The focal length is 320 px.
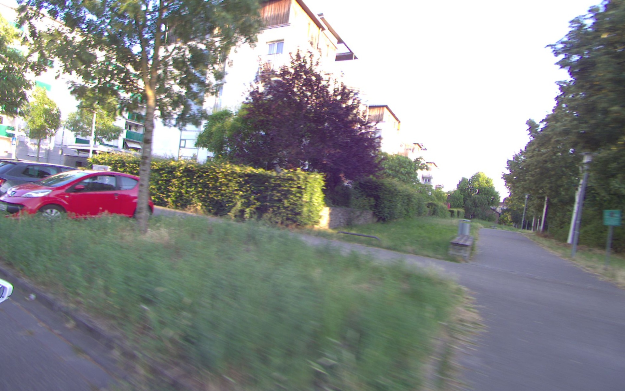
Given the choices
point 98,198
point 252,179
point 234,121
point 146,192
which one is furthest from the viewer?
point 234,121

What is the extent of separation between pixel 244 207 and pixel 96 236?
265 inches

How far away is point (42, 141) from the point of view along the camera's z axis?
39.6 metres

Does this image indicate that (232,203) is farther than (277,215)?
Yes

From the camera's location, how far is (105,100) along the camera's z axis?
6399mm

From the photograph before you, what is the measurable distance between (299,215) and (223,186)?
3.55m

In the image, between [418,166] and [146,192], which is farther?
[418,166]

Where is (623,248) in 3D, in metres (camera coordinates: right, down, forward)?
(17.12, 2.37, 17.77)

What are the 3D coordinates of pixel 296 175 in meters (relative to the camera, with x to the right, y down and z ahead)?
(-0.61, -0.99, 11.37)

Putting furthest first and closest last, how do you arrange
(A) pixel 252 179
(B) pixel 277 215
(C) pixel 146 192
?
1. (A) pixel 252 179
2. (B) pixel 277 215
3. (C) pixel 146 192

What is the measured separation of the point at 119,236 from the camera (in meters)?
6.20

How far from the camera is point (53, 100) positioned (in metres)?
35.1

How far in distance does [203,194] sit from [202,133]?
708cm

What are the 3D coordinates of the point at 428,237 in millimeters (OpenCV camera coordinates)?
(4967, 1402, 13970)

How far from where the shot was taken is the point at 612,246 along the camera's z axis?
18.4m

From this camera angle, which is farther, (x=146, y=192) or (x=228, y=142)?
(x=228, y=142)

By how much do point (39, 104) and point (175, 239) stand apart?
3978cm

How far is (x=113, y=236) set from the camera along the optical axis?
19.8ft

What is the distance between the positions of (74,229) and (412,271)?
20.5ft

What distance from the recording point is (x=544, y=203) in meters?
29.0

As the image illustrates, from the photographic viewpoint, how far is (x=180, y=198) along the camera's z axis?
1398 centimetres

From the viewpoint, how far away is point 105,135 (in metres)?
29.5

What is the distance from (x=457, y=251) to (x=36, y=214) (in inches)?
403
